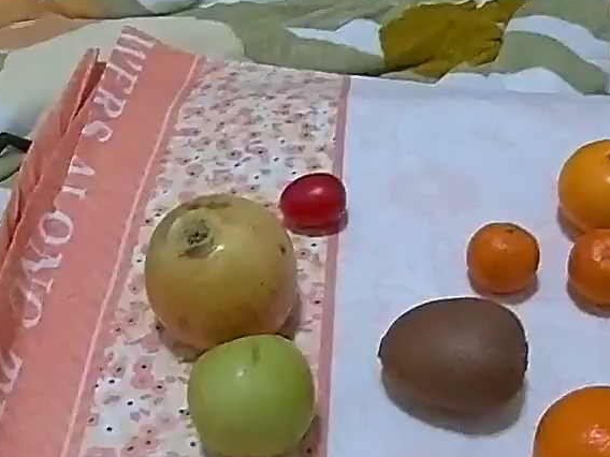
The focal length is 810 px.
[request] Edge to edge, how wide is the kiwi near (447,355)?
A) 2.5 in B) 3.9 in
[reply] A)
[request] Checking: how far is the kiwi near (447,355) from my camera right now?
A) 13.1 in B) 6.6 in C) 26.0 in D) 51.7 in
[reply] A)
